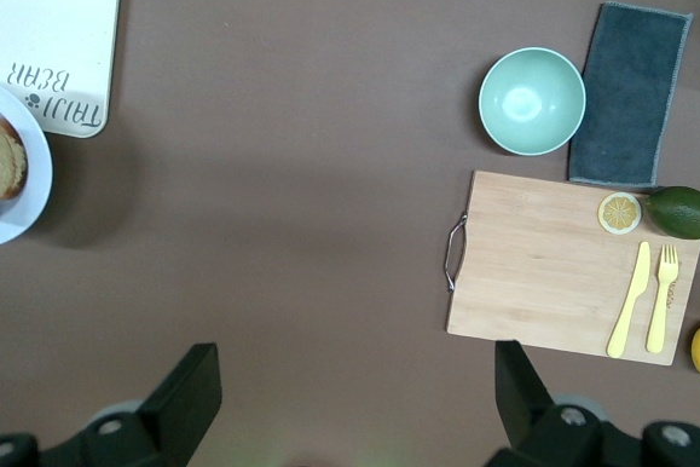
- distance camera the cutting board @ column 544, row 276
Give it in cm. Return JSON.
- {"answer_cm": 64.9}
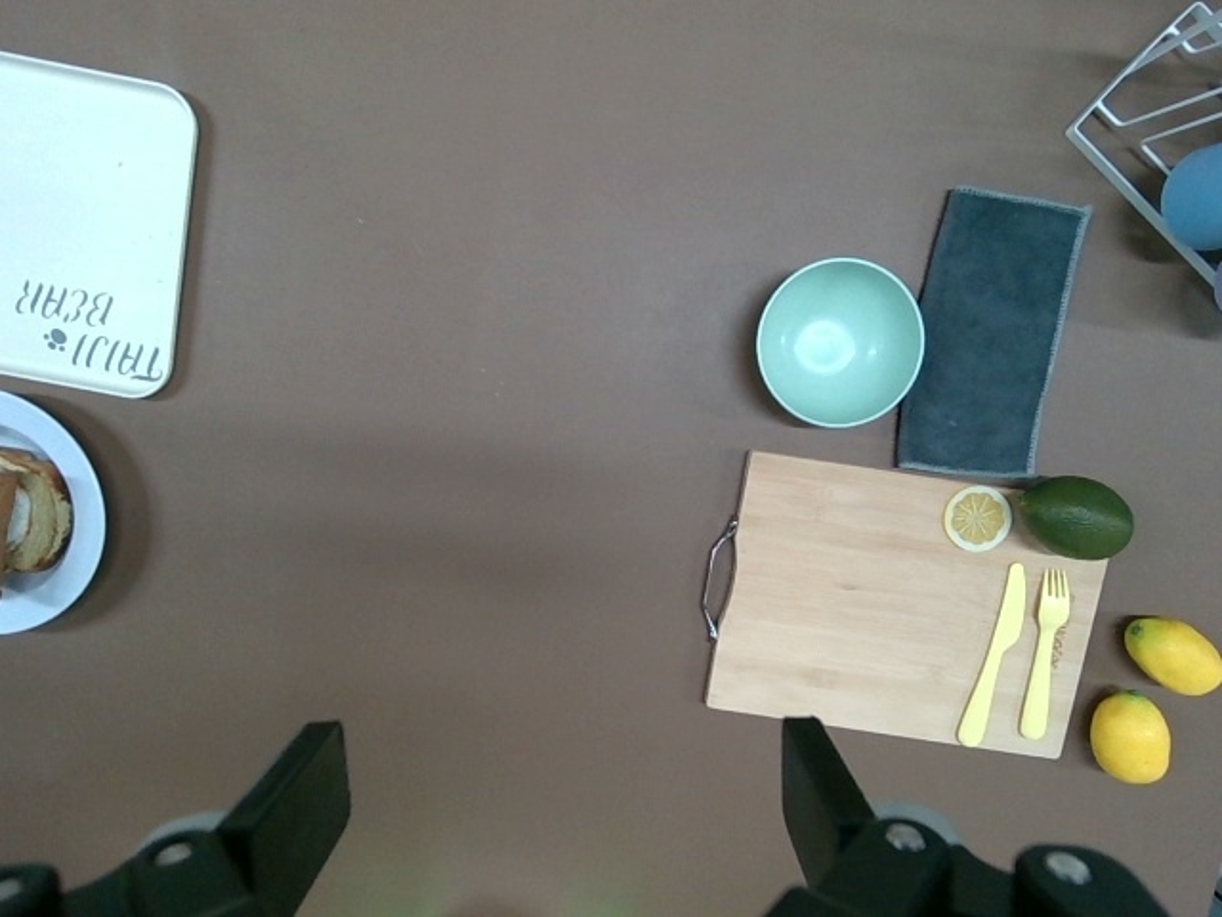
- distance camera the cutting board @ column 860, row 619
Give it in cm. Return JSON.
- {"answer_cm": 65.2}
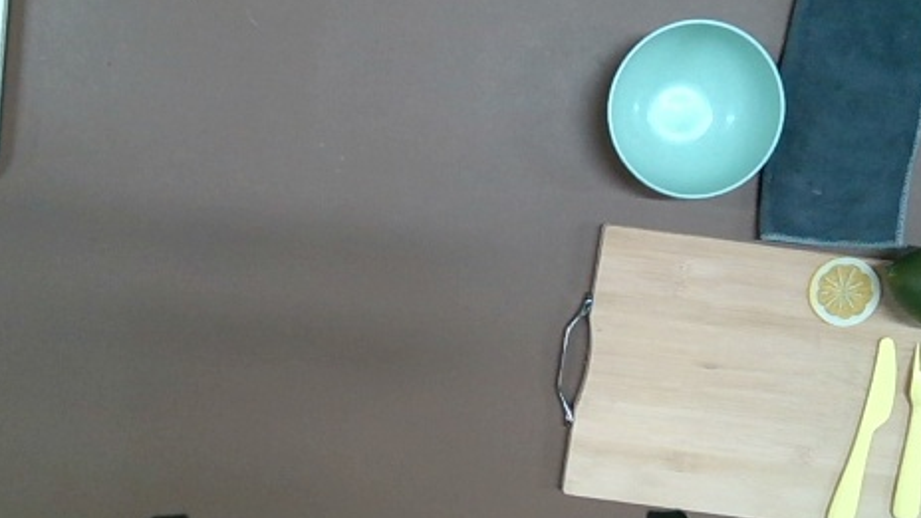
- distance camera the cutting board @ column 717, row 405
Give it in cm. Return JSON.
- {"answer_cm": 64.6}
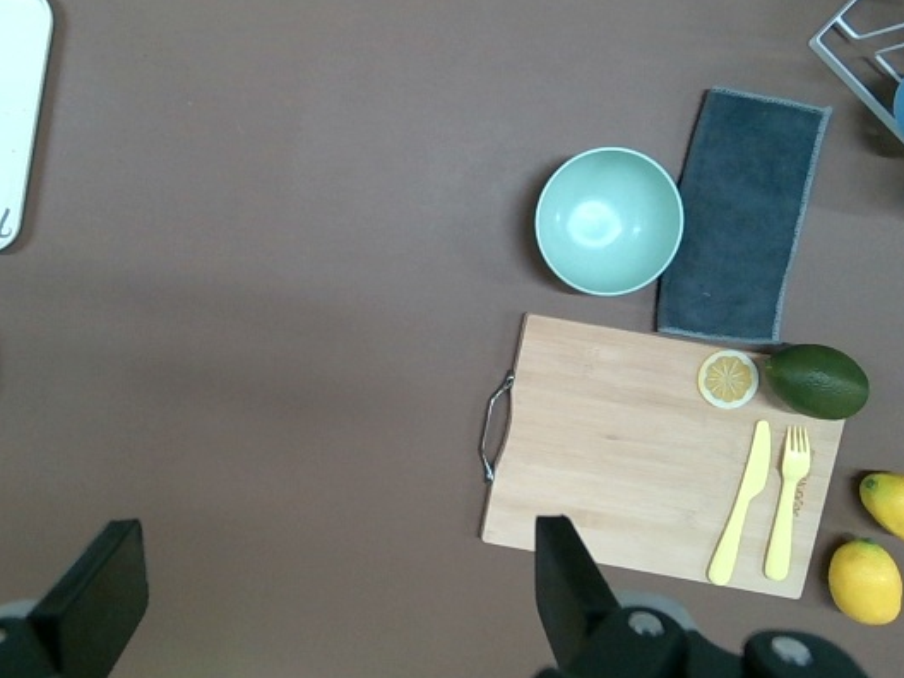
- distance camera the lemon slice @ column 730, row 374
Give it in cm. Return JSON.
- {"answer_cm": 64.0}
